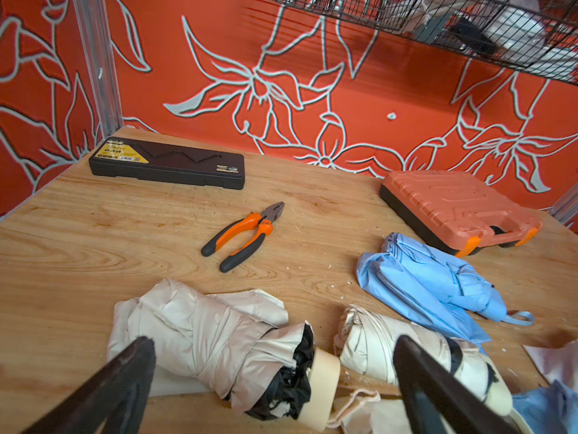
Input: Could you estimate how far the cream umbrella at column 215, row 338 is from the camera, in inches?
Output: ~7.7 inches
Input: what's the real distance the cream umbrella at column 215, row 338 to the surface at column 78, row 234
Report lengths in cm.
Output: ~23.7 centimeters
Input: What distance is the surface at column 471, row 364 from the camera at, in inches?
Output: ~9.3 inches
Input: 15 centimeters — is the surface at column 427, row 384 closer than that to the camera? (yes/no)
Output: yes
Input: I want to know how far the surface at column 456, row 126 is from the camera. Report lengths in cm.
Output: ~59.4 centimeters
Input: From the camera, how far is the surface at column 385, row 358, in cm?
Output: ~22.7 centimeters
